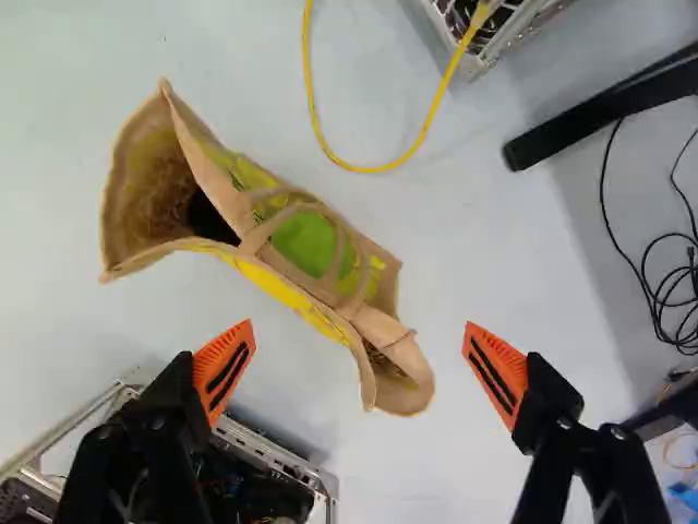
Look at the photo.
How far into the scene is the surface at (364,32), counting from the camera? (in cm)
51cm.

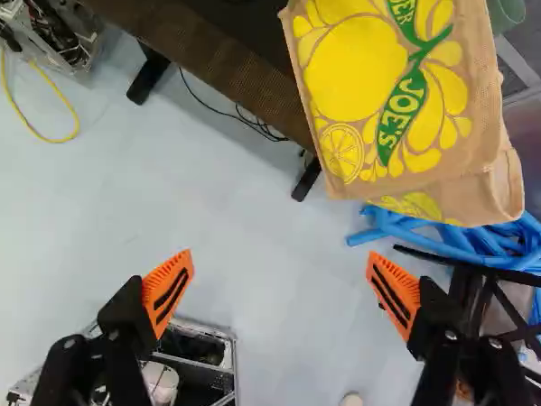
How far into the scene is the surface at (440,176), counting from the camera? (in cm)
27cm.

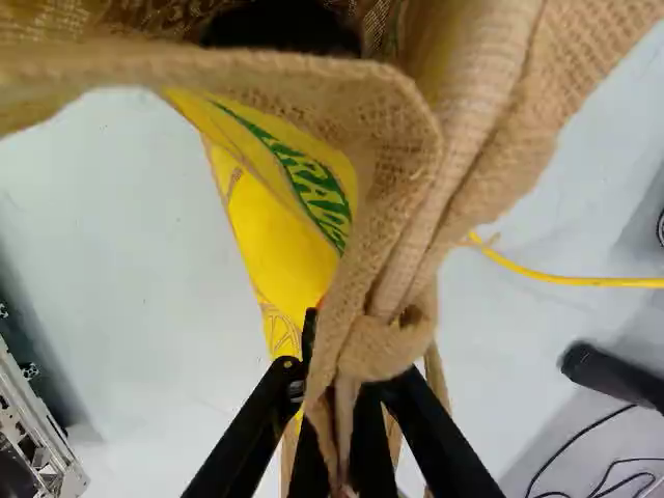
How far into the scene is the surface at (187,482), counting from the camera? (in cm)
50cm.

